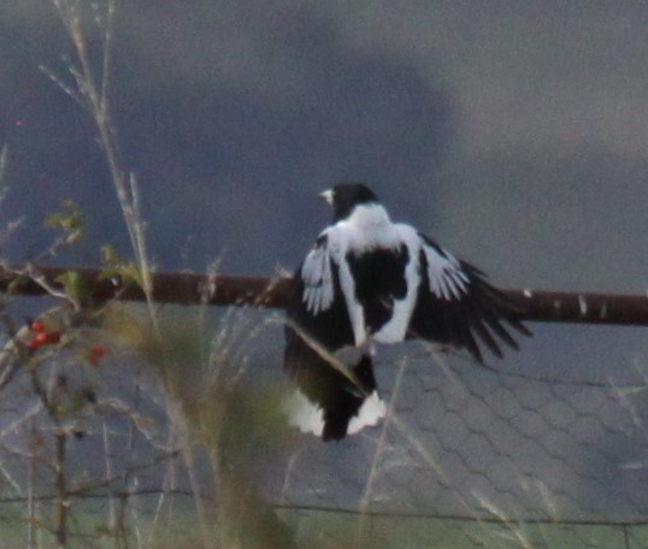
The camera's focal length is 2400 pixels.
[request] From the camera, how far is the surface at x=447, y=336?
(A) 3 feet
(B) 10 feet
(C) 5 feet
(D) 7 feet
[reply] B
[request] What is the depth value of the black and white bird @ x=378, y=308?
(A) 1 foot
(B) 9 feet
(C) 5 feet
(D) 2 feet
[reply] B
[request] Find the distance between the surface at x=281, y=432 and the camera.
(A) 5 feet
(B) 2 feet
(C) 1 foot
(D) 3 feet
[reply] A
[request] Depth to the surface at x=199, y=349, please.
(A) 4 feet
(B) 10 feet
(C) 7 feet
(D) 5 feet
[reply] D
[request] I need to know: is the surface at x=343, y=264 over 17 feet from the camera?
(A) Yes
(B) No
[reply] B
